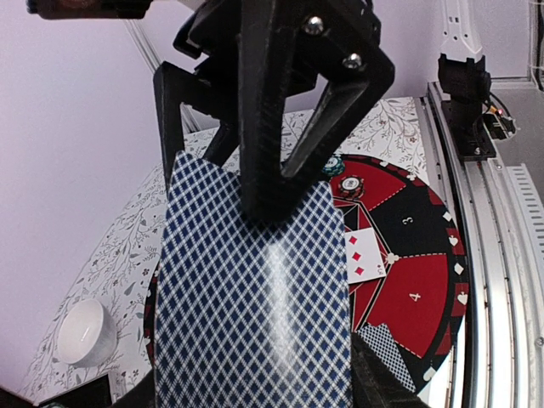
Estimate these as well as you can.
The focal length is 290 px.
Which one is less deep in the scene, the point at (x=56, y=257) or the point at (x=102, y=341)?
the point at (x=102, y=341)
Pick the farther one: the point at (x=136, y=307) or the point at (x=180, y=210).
the point at (x=136, y=307)
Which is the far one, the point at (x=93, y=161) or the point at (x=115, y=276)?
the point at (x=93, y=161)
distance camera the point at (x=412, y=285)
11.8 in
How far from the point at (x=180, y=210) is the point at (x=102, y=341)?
15.2 in
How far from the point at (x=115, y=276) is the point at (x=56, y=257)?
6.7 in
